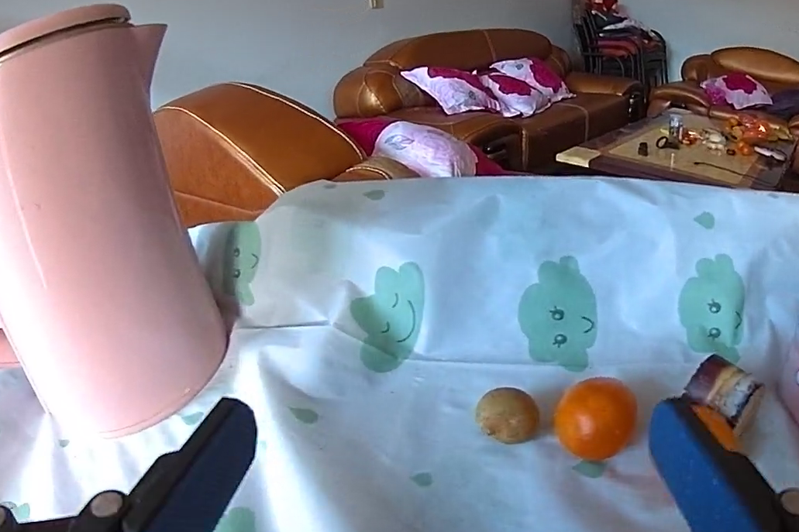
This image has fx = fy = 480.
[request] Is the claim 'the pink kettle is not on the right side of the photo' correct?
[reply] yes
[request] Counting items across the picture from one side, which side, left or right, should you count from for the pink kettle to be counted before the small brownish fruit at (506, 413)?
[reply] left
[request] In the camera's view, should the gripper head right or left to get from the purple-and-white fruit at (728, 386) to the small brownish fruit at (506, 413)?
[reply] left
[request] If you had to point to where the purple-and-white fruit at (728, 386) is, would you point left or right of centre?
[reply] right
